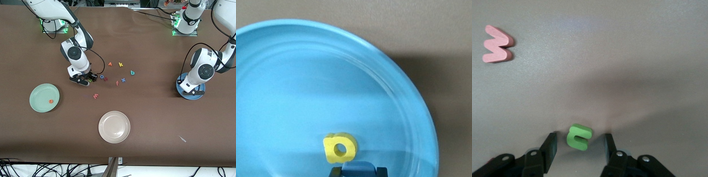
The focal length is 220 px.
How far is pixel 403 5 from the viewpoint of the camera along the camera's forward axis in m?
0.150

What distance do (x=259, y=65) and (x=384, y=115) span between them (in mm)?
100

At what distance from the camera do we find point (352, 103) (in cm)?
16.7

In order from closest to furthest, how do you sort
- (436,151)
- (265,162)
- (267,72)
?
1. (436,151)
2. (267,72)
3. (265,162)

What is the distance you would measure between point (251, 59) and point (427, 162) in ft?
0.483

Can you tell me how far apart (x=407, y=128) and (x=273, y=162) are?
4.66 inches

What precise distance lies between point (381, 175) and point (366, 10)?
11.3 cm

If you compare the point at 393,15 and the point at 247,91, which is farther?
the point at 247,91

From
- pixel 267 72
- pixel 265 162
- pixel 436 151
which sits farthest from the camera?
pixel 265 162

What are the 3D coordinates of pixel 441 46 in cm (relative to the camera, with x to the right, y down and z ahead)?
(6.1, -2.9, 15.1)

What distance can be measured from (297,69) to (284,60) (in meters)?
0.011

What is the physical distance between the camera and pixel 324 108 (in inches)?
6.81

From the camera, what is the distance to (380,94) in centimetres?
15.8

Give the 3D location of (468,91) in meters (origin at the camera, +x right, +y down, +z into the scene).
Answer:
(0.084, 0.002, 0.155)

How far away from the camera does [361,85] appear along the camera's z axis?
16.1 cm

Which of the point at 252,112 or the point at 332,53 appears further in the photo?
the point at 252,112

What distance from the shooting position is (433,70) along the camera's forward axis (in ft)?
0.514

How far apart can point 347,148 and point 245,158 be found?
0.311 ft

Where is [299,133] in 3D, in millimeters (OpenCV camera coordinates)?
(-44, 37, 182)

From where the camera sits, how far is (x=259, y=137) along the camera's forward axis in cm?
18.9

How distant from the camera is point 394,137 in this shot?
16.5 centimetres

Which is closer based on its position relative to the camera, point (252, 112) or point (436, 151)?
point (436, 151)

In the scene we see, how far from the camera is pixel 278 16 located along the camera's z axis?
0.168m
